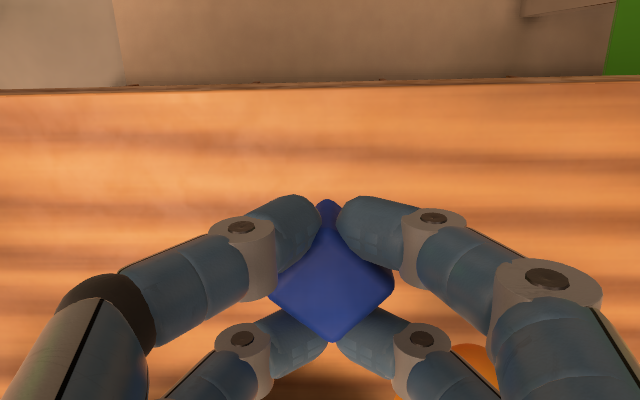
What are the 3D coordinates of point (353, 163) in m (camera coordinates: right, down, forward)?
(0.023, -0.025, 0.290)

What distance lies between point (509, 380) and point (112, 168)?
296 millimetres

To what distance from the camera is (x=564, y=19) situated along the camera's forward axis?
3.699ft

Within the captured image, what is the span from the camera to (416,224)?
10.4 centimetres

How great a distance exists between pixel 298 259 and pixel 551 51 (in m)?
1.288

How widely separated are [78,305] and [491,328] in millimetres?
75

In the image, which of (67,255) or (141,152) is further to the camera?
(67,255)

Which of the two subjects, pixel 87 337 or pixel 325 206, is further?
pixel 325 206

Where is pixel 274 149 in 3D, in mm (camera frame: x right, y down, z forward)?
(-31, -34, 288)

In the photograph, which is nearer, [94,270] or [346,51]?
[94,270]

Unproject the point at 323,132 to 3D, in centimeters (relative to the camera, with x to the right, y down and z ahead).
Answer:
(0.2, -4.5, 28.3)

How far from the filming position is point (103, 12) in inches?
45.95

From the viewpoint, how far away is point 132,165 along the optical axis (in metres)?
0.296

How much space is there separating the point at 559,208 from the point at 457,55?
0.984 metres

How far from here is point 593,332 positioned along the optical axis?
6.3 centimetres

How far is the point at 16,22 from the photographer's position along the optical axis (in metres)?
1.184

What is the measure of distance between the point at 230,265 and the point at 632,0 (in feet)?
2.628

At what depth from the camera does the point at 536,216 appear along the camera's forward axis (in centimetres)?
29.8

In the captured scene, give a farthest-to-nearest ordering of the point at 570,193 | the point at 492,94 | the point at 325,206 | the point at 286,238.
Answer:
the point at 570,193 > the point at 492,94 > the point at 325,206 > the point at 286,238

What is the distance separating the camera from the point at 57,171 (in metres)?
0.299

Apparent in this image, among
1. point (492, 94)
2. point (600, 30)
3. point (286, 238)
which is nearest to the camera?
point (286, 238)

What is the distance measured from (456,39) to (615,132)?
0.977m

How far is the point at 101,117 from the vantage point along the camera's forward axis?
0.935ft
